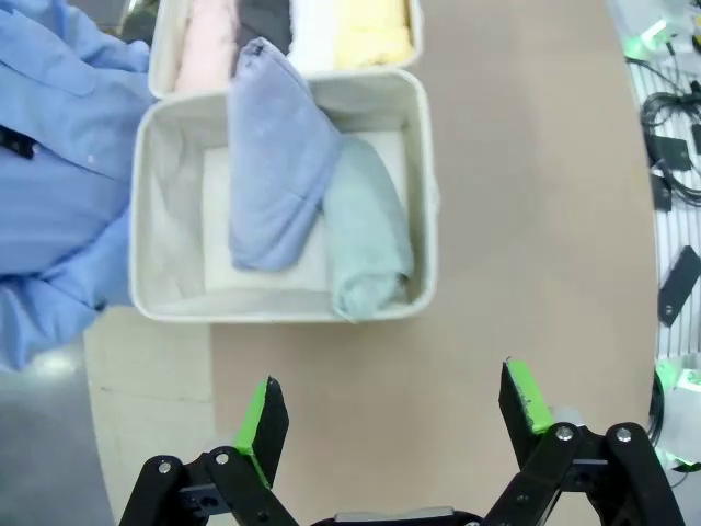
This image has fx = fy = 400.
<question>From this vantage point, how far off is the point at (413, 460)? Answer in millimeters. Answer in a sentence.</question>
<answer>Seen from the camera, the point at (413, 460) lies at a depth of 447 millimeters.</answer>
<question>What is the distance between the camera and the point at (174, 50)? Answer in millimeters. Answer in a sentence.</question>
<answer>The camera is separated from the point at (174, 50) by 387 millimeters.</answer>
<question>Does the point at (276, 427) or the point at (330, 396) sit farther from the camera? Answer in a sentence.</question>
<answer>Of the point at (276, 427) and the point at (330, 396), the more distant from the viewpoint is the point at (330, 396).</answer>
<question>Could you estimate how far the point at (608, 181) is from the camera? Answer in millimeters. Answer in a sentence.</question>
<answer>The range from the camera to the point at (608, 181) is 435 millimeters.</answer>
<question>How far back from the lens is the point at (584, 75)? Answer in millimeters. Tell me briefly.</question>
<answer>The depth of the point at (584, 75) is 440 millimeters.</answer>
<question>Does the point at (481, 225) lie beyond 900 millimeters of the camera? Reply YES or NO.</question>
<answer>NO.</answer>
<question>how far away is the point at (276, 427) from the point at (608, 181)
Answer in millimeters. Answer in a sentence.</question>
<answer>As the crow flies, the point at (608, 181) to the point at (276, 427) is 505 millimeters.</answer>
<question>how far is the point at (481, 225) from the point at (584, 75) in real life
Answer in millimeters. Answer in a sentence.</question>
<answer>As the crow flies, the point at (584, 75) to the point at (481, 225) is 279 millimeters.</answer>
